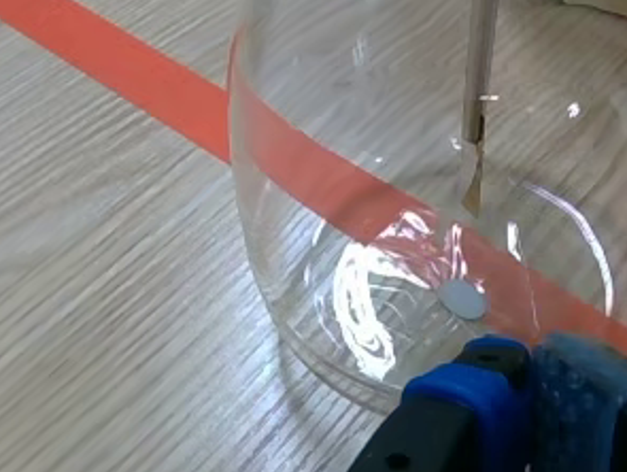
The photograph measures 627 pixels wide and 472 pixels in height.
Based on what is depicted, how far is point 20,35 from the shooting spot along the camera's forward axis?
0.28 m

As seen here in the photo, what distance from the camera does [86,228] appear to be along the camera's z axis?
228 mm

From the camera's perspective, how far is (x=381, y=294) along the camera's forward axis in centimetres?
19.8

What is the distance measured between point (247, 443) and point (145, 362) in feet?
0.11

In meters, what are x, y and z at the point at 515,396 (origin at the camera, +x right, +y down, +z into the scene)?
(0.027, 0.022, 0.110)

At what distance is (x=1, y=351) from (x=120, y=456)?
4.2 cm

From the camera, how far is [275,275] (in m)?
0.21

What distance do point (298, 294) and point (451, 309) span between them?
1.45 inches

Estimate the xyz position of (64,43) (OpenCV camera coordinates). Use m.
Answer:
(-0.073, -0.057, 0.277)

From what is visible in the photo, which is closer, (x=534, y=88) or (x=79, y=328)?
(x=79, y=328)

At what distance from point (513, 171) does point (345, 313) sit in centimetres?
6.5

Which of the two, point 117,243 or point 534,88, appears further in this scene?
point 534,88

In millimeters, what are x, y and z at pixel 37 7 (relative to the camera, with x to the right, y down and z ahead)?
(-84, -70, 290)

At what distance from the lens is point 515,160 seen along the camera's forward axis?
0.23 metres

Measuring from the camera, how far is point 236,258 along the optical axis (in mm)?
216

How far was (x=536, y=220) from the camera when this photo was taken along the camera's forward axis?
0.21 metres

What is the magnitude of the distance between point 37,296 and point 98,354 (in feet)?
0.08

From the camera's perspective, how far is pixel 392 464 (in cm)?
9.1

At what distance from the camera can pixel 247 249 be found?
0.22 metres

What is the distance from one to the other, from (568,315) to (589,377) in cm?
9.0
